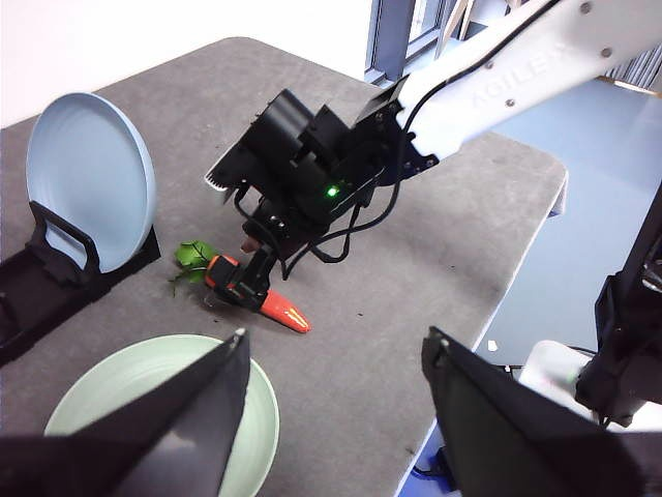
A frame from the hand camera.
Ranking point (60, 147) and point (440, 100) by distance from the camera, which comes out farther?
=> Point (60, 147).
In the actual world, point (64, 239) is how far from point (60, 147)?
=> ~0.105 m.
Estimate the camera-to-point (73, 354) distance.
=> ~0.491 m.
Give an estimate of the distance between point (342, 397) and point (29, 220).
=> ~0.467 m.
